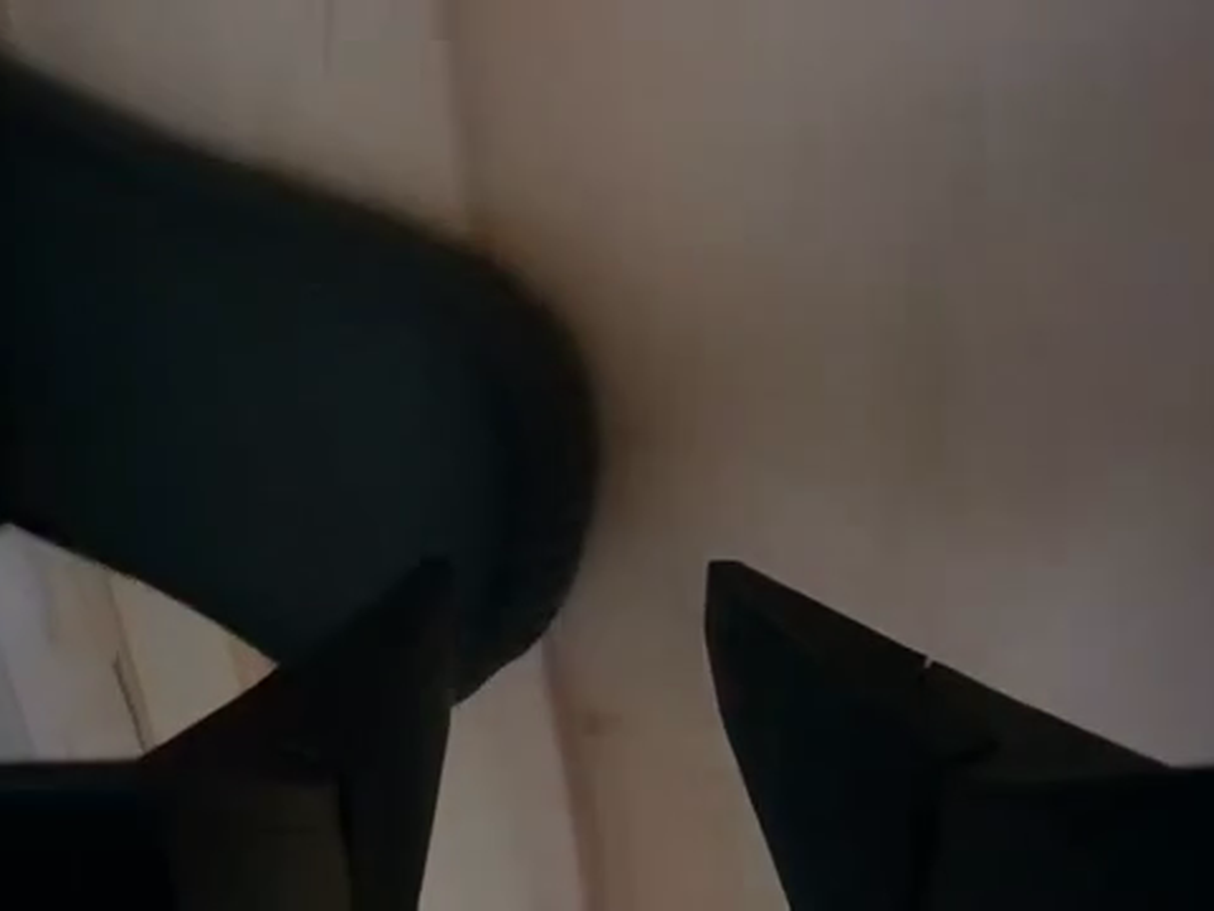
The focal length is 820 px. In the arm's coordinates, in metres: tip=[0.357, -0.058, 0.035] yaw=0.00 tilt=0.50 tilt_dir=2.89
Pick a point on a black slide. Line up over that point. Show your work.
Black slide: at (59, 330)
Spot straight below the gripper: (684, 514)
Offset right in the image ≈ -0.145 m
Offset up in the image ≈ 0.031 m
Image right, in the arm's axes = (cos(yaw), sin(yaw)) = (cos(0.00), sin(0.00)) = (1.000, 0.000)
Image up, in the arm's axes = (-sin(yaw), cos(yaw)) = (0.000, 1.000)
Move = offset right × image right + offset up × image up = -0.145 × (1.000, 0.000) + 0.031 × (0.000, 1.000) = (-0.145, 0.031) m
New position = tip + move = (0.357, -0.058) + (-0.145, 0.031) = (0.212, -0.027) m
Distance to move = √((-0.145)² + 0.031²) = 0.148 m
Lined up before the move (within 0.02 m)? 0.148 ≥ 0.02, so no
